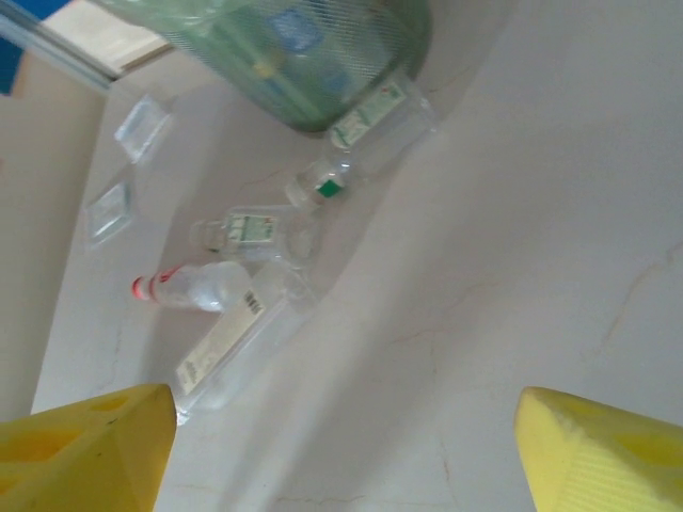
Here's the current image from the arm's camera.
[request] In the image from the wrist camera, what shift lines the gripper up on the blue label seen at column 297, row 31, in centimeters? Round it. Return JSON. Use signs: + is right and up.
[reply] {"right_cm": -4, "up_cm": 8}
[request] tcp to the blue label seen at column 297, row 31 along the approach axis, how far
(in centimeters) Round it. Return JSON.
[reply] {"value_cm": 31}
